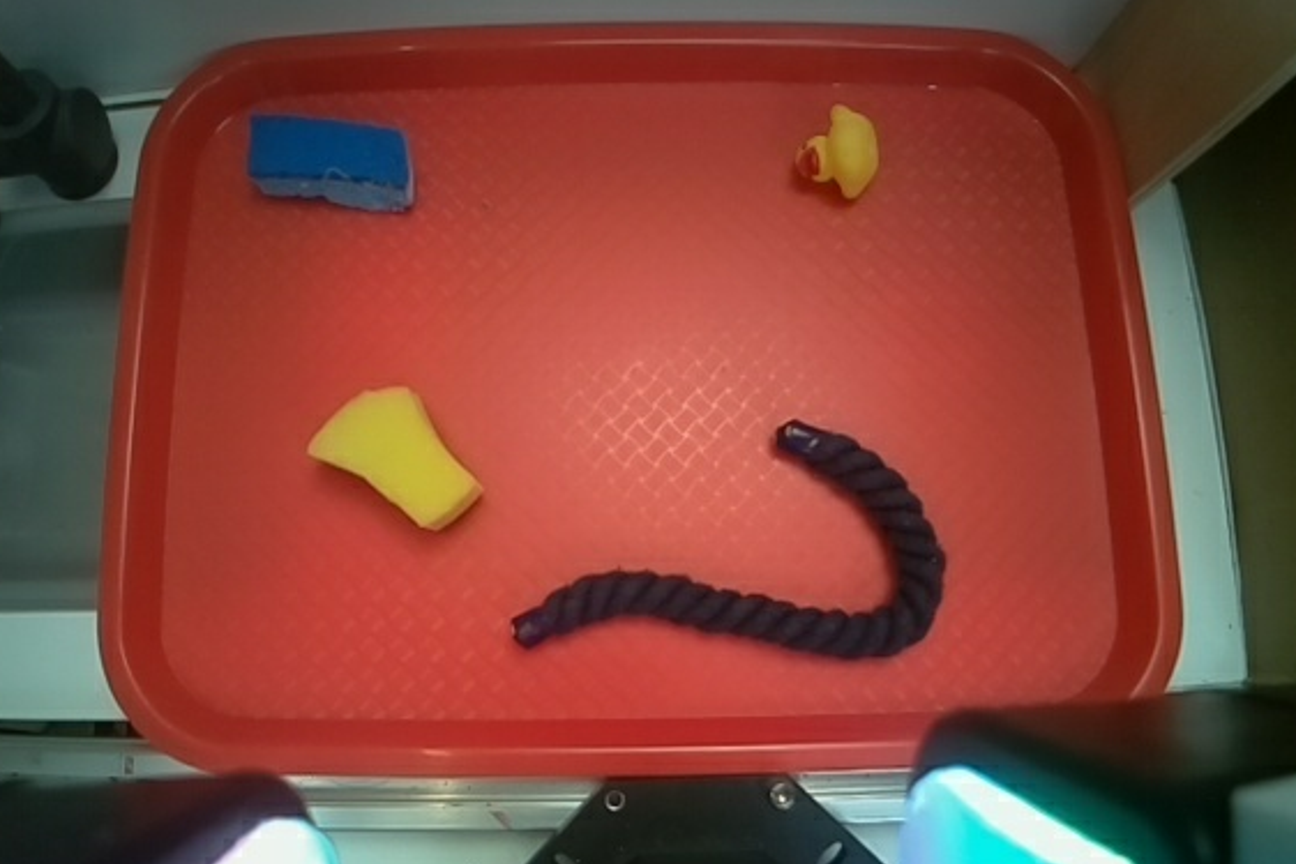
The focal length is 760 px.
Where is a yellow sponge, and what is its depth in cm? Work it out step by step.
Pixel: (400, 457)
Edges: (343, 405), (456, 517)
Size in the image = sqrt((456 - 343)^2 + (517 - 405)^2) = 159 px
Actual size ≈ 5.7 cm
Distance from the camera = focal length * actual size / size in the image = 760 * 5.7 / 159 = 27.2 cm
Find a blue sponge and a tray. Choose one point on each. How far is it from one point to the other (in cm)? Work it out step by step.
Blue sponge: pixel (333, 157), depth ≈ 29.6 cm
Tray: pixel (621, 321), depth ≈ 29.9 cm
Offset in the image plane ≈ 13.3 cm
Depth offset = 29.9 - 29.6 = 0.3 cm
Distance = sqrt(offset in the image plane^2 + depth offset^2) = sqrt(13.3^2 + 0.3^2) = 13.3 cm
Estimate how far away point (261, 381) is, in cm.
29.8
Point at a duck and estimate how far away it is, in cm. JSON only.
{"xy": [842, 153], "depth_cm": 29.0}
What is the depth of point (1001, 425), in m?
0.295
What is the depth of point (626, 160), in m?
0.307
